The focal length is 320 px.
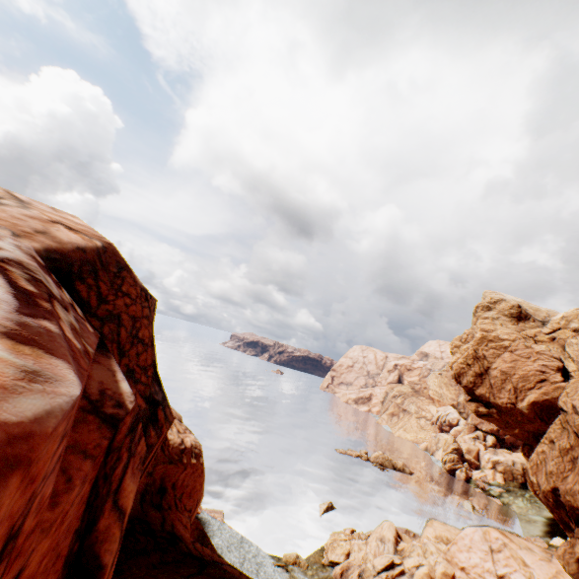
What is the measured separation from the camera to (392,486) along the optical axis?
193 ft

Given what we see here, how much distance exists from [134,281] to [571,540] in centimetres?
3086

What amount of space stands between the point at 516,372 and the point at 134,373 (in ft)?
191

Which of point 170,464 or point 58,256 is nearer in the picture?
point 58,256

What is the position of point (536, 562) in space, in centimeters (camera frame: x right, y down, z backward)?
(1913, 2126, -2368)

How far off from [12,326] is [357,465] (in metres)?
74.2

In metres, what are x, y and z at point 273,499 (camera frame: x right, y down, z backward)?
(-2.21, 29.43, -43.15)

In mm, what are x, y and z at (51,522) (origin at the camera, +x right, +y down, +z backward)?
(-2675, 2627, -3488)

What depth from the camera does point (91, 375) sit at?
5648mm

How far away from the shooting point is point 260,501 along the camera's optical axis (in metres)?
41.8

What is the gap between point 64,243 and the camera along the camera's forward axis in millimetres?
7079

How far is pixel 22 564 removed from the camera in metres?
3.09

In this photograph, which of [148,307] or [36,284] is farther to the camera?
[148,307]

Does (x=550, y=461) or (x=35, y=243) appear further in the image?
(x=550, y=461)

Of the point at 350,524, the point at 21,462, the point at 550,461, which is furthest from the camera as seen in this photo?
the point at 350,524

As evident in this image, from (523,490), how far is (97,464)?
3696 inches

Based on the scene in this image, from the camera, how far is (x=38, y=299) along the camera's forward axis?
4020 millimetres

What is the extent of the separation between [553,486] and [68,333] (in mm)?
31904

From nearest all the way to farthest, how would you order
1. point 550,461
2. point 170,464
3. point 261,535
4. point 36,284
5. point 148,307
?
point 36,284, point 148,307, point 170,464, point 550,461, point 261,535

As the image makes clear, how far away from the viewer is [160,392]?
851 cm

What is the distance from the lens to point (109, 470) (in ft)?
17.3

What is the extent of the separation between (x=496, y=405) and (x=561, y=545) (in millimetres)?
34646

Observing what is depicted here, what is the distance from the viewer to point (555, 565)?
23.7 meters
